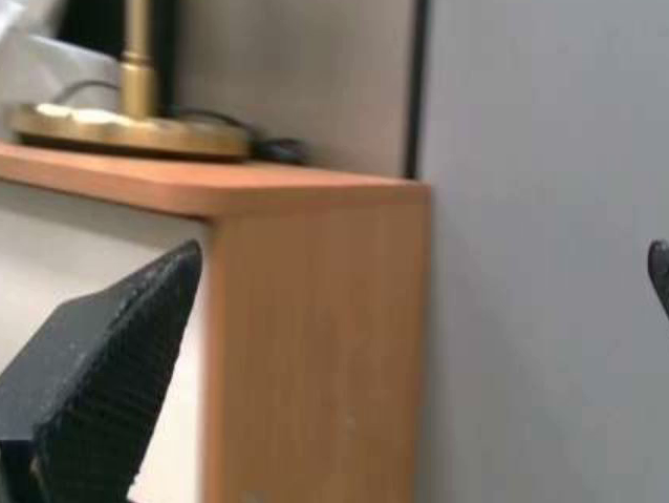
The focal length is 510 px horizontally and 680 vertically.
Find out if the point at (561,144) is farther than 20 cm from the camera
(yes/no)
yes
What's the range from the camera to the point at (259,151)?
about 63.1 cm
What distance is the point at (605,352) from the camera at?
about 45.2 cm
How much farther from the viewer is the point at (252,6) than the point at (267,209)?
about 33.3 cm
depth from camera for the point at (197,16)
about 68.1 cm
